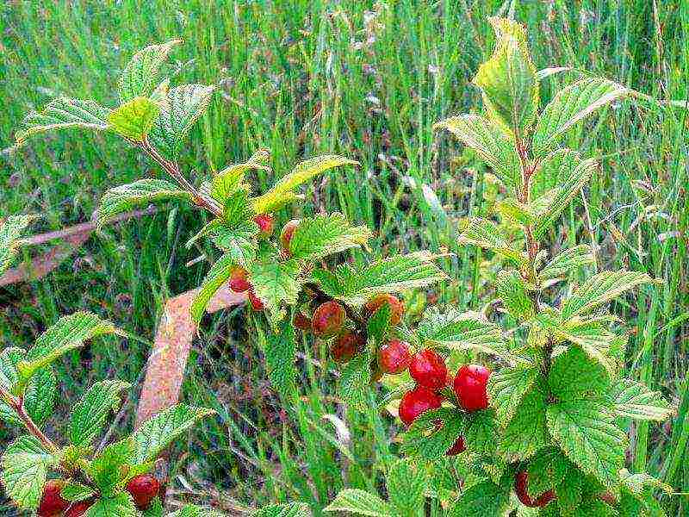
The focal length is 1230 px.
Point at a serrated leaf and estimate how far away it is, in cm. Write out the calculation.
Pixel: (63, 339)
Endpoints: (17, 367), (100, 318)
Apparent size = √((100 - 17)² + (367 - 318)²) = 96 px
Actual size ≈ 3.1 cm
Depth = focal length × actual size / apparent size = 1230 × 3.1 / 96 = 39.7 cm
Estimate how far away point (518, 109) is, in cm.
34.4
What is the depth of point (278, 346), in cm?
37.9
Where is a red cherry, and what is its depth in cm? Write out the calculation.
Pixel: (472, 387)
Endpoints: (471, 364), (472, 410)
Apparent size = √((472 - 471)² + (410 - 364)²) = 46 px
Actual size ≈ 1.4 cm
Depth = focal length × actual size / apparent size = 1230 × 1.4 / 46 = 37.4 cm
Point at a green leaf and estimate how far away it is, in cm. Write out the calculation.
Pixel: (509, 78)
Endpoints: (504, 18), (514, 133)
Apparent size = √((514 - 504)² + (133 - 18)²) = 115 px
Actual size ≈ 3.2 cm
Depth = focal length × actual size / apparent size = 1230 × 3.2 / 115 = 34.2 cm
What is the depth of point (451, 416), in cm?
38.1
